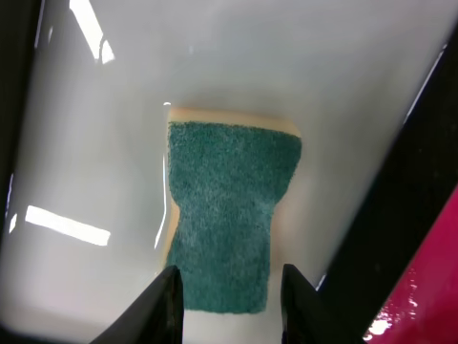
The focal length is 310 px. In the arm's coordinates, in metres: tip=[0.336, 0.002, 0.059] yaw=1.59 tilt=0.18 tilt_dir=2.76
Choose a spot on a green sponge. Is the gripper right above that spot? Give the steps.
Green sponge: at (233, 161)
Going straight down, the gripper lands at: (223, 223)
Offset right in the image ≈ 0.004 m
Offset up in the image ≈ 0.027 m
Image right, in the arm's axes = (cos(yaw), sin(yaw)) = (cos(1.59), sin(1.59)) = (-0.019, 1.000)
Image up, in the arm's axes = (-sin(yaw), cos(yaw)) = (-1.000, -0.019)
Move = offset right × image right + offset up × image up = 0.004 × (-0.019, 1.000) + 0.027 × (-1.000, -0.019) = (-0.027, 0.003) m
New position = tip + move = (0.336, 0.002) + (-0.027, 0.003) = (0.309, 0.005) m
Length of the move = √((-0.027)² + 0.003²) = 0.027 m
Lined up (within 0.02 m)? 0.027 ≥ 0.02, so no
